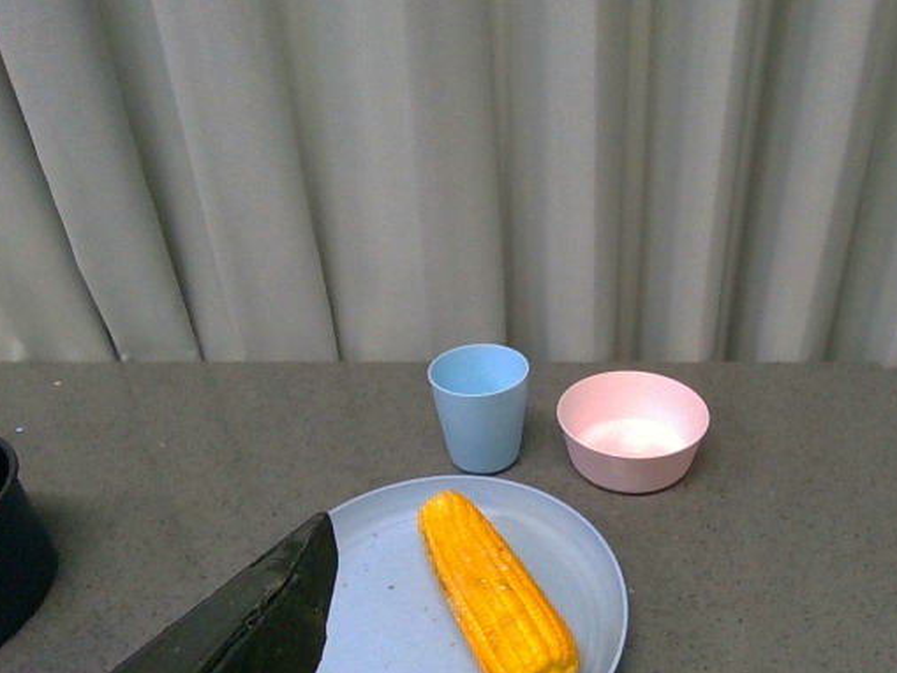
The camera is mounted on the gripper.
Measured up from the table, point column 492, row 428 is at 48mm.
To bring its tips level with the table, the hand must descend 280mm.
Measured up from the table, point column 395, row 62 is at 287mm.
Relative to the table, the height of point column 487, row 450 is 26mm.
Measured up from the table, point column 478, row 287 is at 83mm.
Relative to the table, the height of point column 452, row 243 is 131mm.
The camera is 350mm above the table.
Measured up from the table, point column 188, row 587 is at 0mm.
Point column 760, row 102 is 247mm above the table.
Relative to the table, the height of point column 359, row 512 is 25mm.
